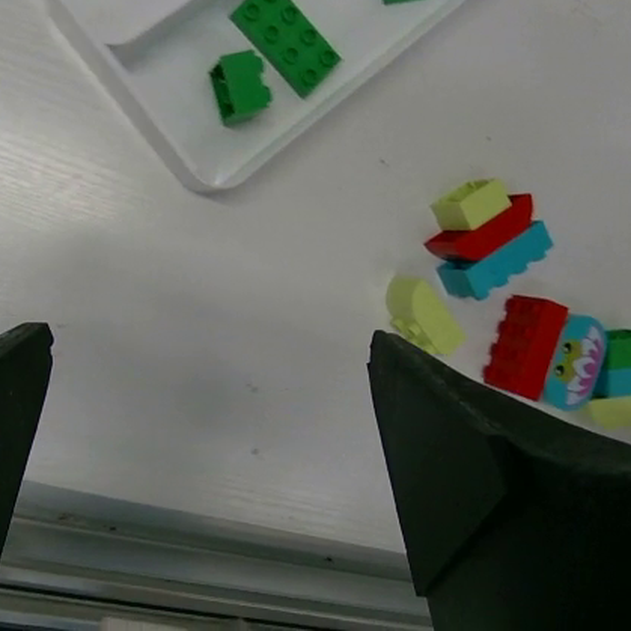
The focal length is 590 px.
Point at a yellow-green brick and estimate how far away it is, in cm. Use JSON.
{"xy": [479, 201], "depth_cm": 35.2}
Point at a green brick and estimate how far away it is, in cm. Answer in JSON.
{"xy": [241, 95], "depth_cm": 30.9}
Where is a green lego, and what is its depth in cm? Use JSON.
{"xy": [268, 17], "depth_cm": 33.2}
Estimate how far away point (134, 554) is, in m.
0.349
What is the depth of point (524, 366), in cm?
36.8
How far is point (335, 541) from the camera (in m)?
0.380
